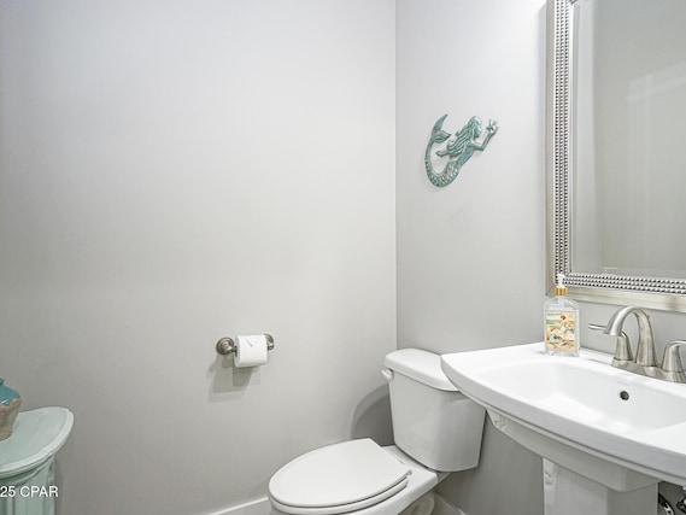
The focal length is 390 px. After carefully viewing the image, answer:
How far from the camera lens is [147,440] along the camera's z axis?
4.87 ft

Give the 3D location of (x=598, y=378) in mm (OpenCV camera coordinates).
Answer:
(605, 285, 894)

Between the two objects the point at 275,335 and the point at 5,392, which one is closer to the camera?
the point at 5,392

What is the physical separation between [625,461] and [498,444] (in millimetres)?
888

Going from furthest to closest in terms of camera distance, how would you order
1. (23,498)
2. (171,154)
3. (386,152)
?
(386,152) > (171,154) > (23,498)

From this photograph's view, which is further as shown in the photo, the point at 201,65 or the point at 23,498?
the point at 201,65

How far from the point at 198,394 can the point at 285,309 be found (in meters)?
0.48

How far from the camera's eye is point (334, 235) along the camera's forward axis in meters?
1.80

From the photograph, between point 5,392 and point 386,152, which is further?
point 386,152

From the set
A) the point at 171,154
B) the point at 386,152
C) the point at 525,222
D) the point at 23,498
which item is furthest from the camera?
the point at 386,152

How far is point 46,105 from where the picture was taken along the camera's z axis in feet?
4.44

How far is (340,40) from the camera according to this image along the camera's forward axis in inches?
71.0

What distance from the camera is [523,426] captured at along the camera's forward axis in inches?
29.2

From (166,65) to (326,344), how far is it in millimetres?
1313

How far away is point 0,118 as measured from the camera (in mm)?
1301

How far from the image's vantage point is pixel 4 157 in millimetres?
1305

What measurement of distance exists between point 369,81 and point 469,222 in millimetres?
898

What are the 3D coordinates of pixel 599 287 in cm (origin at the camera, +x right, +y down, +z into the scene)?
(71, 8, 104)

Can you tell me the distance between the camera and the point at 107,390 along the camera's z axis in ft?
4.70

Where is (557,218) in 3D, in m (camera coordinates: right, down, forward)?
(0.65, -0.12, 1.15)

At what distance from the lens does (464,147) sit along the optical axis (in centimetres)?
148

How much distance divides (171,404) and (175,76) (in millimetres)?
1265

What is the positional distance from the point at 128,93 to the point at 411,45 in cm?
122
